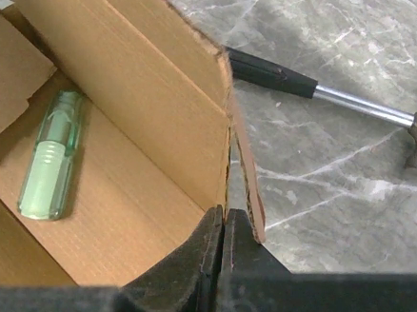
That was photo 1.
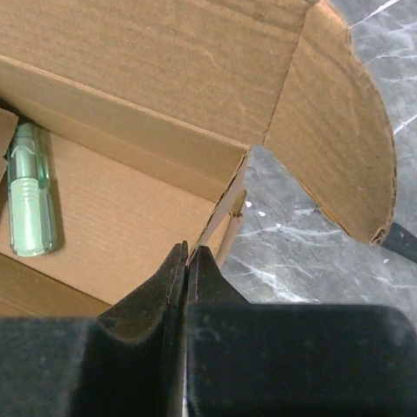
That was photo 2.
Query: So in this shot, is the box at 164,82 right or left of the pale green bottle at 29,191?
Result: right
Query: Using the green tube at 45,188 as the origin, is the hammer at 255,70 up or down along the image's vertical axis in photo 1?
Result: up
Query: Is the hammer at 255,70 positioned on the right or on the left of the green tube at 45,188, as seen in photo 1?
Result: right
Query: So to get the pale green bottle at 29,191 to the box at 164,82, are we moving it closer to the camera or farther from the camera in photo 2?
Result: closer
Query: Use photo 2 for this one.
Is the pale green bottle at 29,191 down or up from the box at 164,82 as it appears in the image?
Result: down
